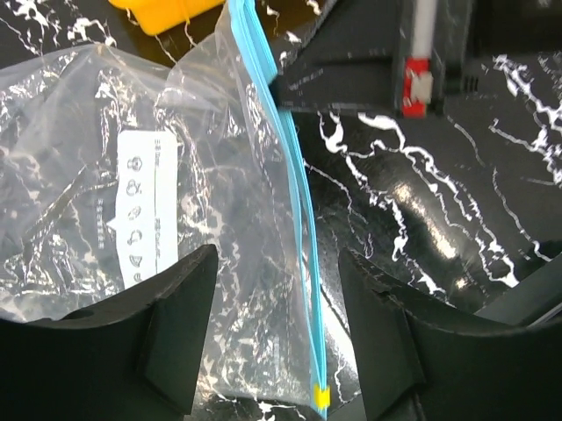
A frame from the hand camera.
[request] Depth reading at pixel (488, 161)? (Unit: centimeters) Tell me briefly.
[reply] 29.5 cm from the camera.
[request] Tell me the distance from the camera to pixel (46, 67). (Unit: centimeters) Answer in a sentence.
[reply] I'd estimate 29.3 cm.
[request] Pixel (231, 112) is how far from the camera? (Unit: centimeters) Answer in a sentence.
[reply] Its depth is about 28.7 cm.
[request] So how far away from us is pixel (415, 150) in this picture? (Unit: centimeters) Answer in a sentence.
[reply] I'd estimate 29.3 cm.
[request] Distance of pixel (507, 191) from camera < 20 cm?
[reply] No.
